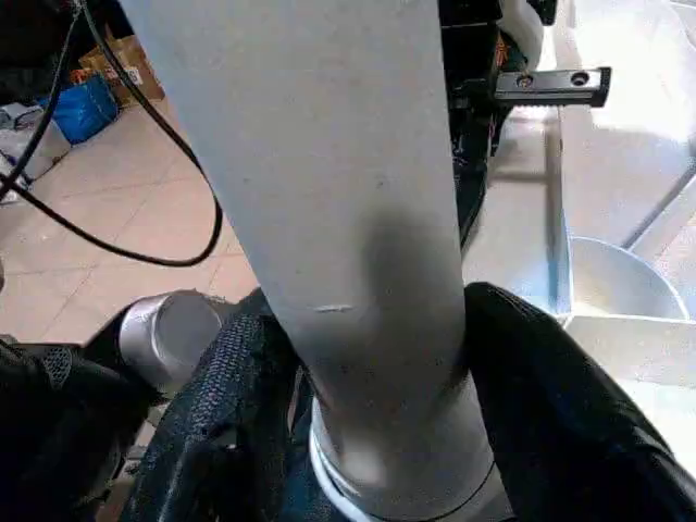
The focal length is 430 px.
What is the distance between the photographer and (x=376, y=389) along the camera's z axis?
3.48 inches

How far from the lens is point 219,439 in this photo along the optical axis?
0.217ft

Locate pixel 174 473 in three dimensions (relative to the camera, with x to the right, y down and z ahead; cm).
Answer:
(-2.5, 3.0, 6.1)

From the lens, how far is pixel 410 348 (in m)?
0.082

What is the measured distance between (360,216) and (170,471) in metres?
0.046

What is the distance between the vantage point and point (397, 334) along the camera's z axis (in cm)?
8.0

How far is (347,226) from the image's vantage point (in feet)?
0.215

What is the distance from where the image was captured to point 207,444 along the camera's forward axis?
0.213 feet

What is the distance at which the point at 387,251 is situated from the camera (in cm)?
6.9

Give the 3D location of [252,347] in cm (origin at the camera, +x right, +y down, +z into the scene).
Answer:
(-1.8, 1.5, 8.1)

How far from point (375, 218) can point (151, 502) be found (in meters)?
0.051

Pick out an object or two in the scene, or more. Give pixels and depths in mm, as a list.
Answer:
- leg (338, 218): 64 mm

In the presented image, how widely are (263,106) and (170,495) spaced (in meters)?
0.054

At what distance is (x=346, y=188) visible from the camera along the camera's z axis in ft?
0.203
